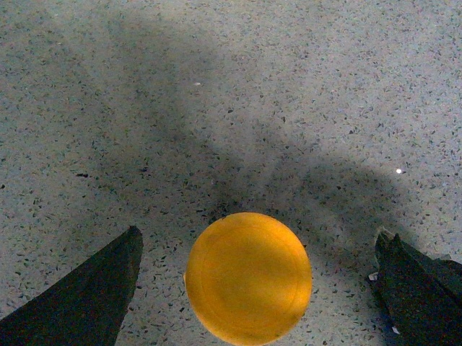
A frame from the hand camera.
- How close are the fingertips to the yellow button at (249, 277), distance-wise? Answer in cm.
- Roughly 2.2 cm.
